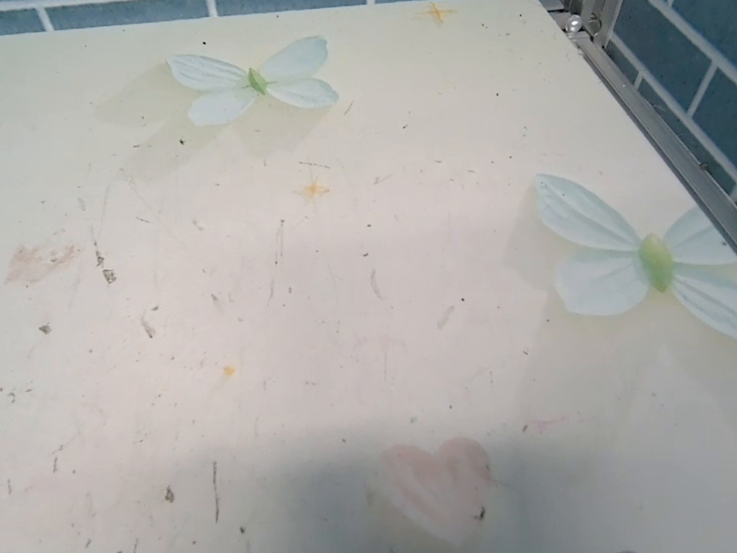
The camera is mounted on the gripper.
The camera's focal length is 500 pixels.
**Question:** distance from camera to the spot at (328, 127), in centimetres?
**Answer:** Approximately 29.4 cm.

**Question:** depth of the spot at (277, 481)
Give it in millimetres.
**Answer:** It's roughly 167 mm from the lens.

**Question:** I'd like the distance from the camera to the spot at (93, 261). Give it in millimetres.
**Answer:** Looks like 228 mm.

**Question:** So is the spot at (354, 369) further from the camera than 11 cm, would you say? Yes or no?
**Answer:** Yes

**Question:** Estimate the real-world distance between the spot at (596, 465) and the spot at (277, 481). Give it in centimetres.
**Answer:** It comes to 10.9 cm.

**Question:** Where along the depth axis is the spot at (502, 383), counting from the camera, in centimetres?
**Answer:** Depth: 19.2 cm.

